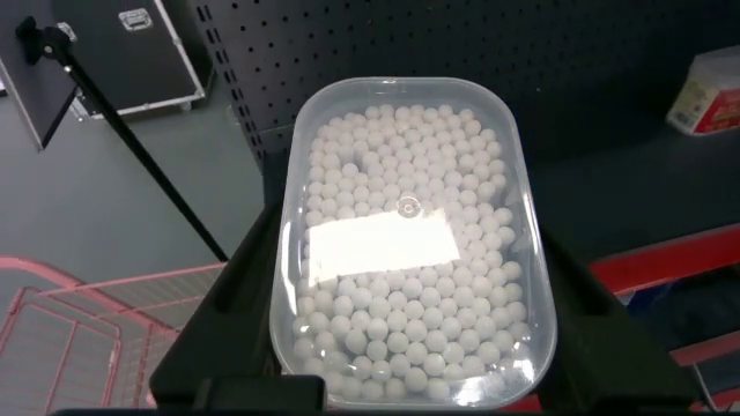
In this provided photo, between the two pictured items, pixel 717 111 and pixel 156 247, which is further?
pixel 156 247

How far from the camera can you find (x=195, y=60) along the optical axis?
2234 mm

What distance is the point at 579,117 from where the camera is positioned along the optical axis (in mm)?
534

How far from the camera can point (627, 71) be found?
0.593 m

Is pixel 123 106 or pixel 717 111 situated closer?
pixel 717 111

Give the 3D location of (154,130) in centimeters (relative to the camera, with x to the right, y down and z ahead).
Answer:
(-130.2, -52.2, 230.6)

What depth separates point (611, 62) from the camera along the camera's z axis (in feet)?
1.893

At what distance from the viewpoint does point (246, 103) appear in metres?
0.495

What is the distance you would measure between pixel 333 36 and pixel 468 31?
18.0 cm

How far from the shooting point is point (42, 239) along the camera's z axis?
1841 mm

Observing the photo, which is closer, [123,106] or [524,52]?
[524,52]

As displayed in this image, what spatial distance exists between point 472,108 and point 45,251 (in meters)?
2.283

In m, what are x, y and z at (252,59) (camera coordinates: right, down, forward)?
(-0.140, -0.189, 0.459)

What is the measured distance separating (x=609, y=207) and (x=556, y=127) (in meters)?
0.150

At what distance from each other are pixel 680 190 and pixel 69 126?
309.7 cm

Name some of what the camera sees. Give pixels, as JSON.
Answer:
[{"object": "cart", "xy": [69, 335]}]

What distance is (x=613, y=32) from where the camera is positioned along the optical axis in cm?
54.5

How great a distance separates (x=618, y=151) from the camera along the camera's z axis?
1.579 ft
